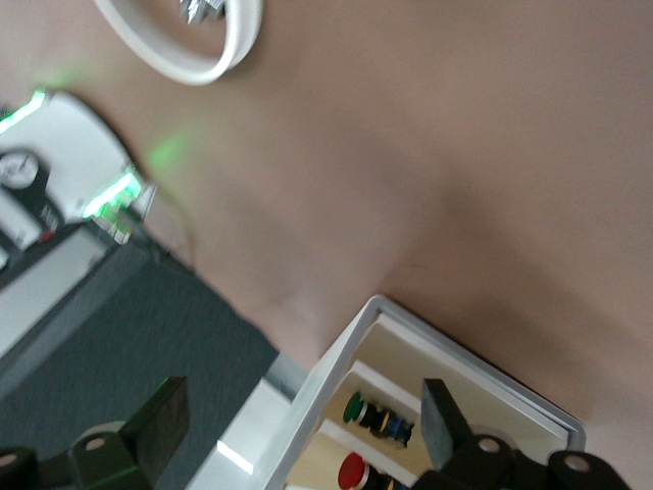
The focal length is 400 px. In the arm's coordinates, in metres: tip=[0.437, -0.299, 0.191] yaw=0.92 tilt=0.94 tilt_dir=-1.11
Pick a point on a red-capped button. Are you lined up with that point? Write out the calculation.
Red-capped button: at (352, 469)
Spot straight below the gripper: (461, 142)
Error right in the image: about 0.014 m, after correcting for the viewing angle (in raw pixels, the point is left of the landing spot)
Error up in the image: about -0.286 m
Image right, in the arm's axes = (cos(yaw), sin(yaw)) = (cos(0.92), sin(0.92)) = (0.606, 0.796)
Image up, in the arm's axes = (-sin(yaw), cos(yaw)) = (-0.796, 0.606)
Move = error right * image right + error up * image up = 0.014 * (0.606, 0.796) + (-0.286) * (-0.796, 0.606) = (0.236, -0.162) m
Goal = tip + move = (0.437, -0.299) + (0.236, -0.162) = (0.673, -0.461) m
Length of the move = sqrt(0.236^2 + (-0.162)^2) = 0.286 m
Lined up (within 0.02 m)? 0.286 >= 0.02, so no
